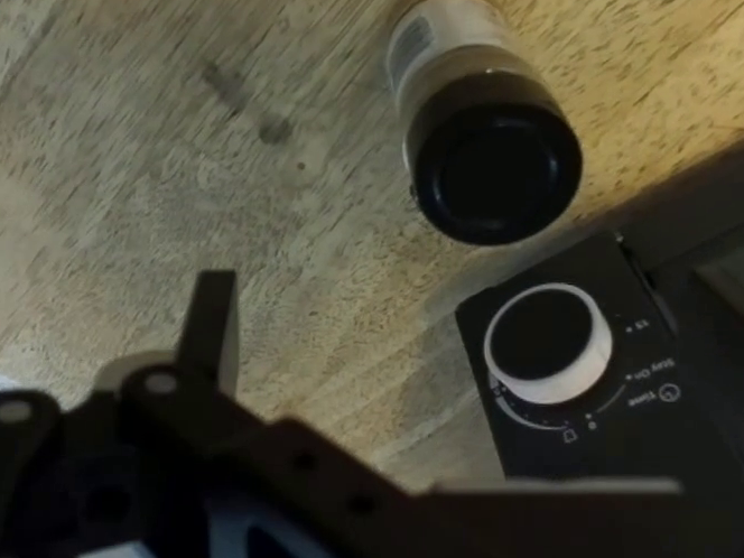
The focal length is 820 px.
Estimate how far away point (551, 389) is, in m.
0.286
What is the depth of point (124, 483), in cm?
11.4
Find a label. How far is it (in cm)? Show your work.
Pixel: (453, 20)
Endpoints: (386, 56), (500, 16)
Span in pixels = sqrt((500 - 386)^2 + (56 - 16)^2) = 121 px
Physical span ≈ 4.1 cm
Distance from the camera = focal length * physical span / span in pixels = 820 * 4.1 / 121 = 27.8 cm
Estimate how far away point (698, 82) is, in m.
0.309
